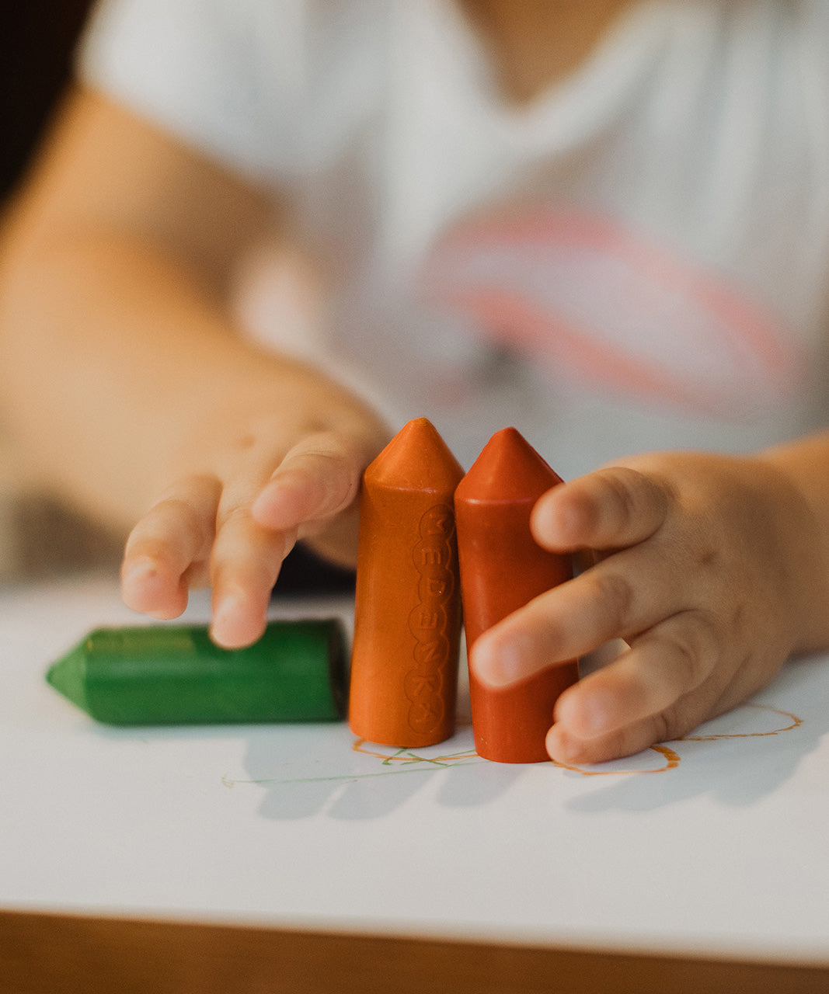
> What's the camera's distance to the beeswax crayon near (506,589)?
Around 27.1 cm
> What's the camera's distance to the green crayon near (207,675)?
Around 29.4 cm
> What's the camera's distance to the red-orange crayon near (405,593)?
Around 28.0 cm
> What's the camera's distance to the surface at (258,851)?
Around 24.8 cm
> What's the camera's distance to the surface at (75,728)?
Around 30.5 cm
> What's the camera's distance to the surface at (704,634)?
Around 27.9 cm
